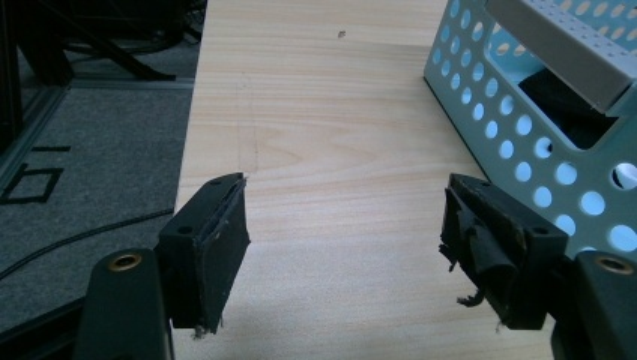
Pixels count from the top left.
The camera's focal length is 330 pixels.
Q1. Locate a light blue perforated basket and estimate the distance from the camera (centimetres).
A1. (526, 141), 15.0 centimetres

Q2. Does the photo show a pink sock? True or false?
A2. false

